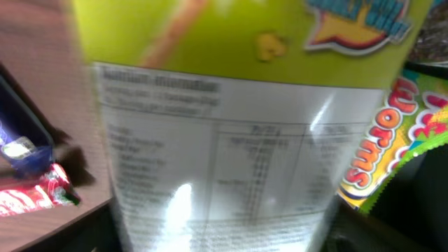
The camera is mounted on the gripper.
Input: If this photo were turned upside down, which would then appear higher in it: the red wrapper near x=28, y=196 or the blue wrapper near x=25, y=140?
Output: the red wrapper
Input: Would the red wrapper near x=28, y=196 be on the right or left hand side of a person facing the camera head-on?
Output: right
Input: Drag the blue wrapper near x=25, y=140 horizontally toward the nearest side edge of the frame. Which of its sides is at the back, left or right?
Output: right
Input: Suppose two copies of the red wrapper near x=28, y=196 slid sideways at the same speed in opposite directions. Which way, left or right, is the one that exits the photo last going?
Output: right
